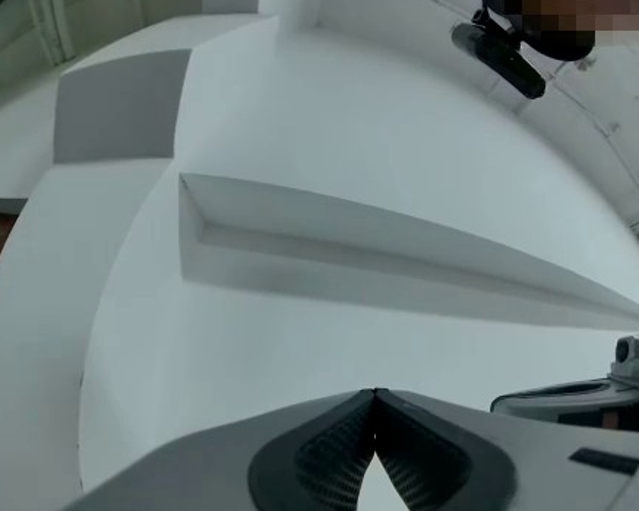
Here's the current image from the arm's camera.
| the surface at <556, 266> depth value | 428 millimeters. |
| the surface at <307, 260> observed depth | 487 millimeters. |
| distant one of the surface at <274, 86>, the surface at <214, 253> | The surface at <274, 86>. |
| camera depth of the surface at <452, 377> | 384 millimeters. |
